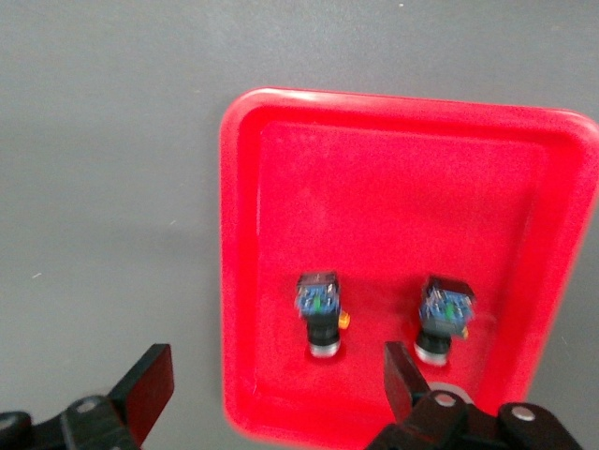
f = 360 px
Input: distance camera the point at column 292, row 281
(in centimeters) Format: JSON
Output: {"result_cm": 33.0}
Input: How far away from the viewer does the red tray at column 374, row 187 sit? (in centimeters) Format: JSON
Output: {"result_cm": 29.1}
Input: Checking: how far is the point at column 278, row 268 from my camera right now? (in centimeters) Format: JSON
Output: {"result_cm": 32.7}
